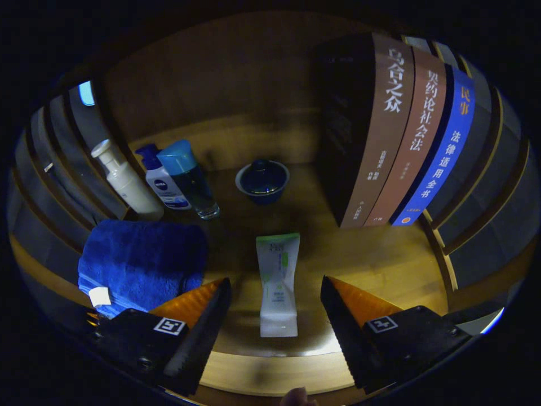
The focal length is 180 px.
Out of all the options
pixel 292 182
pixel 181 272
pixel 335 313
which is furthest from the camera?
pixel 292 182

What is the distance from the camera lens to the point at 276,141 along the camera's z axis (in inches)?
12.36

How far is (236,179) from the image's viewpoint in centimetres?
26.8

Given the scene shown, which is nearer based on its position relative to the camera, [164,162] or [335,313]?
[335,313]

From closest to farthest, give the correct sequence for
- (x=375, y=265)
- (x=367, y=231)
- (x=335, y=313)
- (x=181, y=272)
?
(x=335, y=313)
(x=181, y=272)
(x=375, y=265)
(x=367, y=231)

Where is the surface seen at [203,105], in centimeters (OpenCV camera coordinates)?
(-10.9, -18.3, 24.6)

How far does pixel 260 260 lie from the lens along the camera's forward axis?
0.705 feet

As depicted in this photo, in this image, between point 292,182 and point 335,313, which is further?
point 292,182

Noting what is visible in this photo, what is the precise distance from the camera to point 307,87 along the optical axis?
22.5 cm

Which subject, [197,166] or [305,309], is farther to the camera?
[197,166]

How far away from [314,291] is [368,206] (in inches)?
5.26

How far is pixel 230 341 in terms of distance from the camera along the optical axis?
14.6cm

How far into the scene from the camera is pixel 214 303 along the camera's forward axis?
0.332ft

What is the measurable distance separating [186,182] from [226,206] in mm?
102

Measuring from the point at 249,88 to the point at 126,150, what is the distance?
288 millimetres

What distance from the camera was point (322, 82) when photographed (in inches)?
8.23

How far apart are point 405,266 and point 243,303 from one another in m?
0.21

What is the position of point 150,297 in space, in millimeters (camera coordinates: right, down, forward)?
(-122, 106, 131)

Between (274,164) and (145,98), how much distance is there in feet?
0.90

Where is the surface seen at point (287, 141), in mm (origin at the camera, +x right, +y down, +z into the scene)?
(29, -127, 312)

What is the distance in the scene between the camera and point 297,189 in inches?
12.11

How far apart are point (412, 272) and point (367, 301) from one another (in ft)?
0.51

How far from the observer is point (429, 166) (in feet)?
0.44
